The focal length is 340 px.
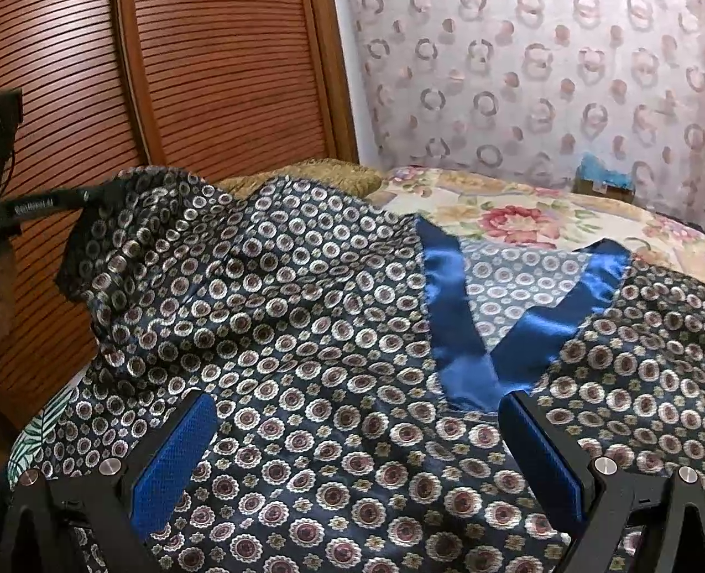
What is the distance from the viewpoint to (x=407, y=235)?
324 millimetres

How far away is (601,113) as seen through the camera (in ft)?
4.260

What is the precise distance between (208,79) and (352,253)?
0.807m

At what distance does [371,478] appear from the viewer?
167mm

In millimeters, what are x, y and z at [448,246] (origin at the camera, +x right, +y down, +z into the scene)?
(90, -38, 316)

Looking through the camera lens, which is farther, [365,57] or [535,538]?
[365,57]

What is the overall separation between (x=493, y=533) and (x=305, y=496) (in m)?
0.100

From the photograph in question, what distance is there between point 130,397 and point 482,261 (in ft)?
1.088

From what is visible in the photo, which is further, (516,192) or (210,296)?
(516,192)

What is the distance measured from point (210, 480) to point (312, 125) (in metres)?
1.216

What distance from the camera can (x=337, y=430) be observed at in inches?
7.66

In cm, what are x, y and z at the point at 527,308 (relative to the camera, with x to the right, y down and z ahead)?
(14.0, 1.7, 25.1)

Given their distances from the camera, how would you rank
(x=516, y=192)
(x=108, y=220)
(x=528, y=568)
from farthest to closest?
(x=516, y=192), (x=108, y=220), (x=528, y=568)

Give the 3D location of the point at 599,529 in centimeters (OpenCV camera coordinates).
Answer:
(4.9, 4.8, 4.2)

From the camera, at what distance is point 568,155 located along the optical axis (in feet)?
5.017

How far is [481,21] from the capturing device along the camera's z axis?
138.2cm

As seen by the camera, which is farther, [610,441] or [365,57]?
[365,57]

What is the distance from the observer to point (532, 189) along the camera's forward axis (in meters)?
1.149

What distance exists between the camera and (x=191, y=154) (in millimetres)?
793

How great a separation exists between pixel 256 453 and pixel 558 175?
2010 millimetres

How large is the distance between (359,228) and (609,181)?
67.43 inches

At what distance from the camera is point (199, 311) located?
24.8cm

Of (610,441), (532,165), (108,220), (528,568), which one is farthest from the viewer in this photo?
(532,165)
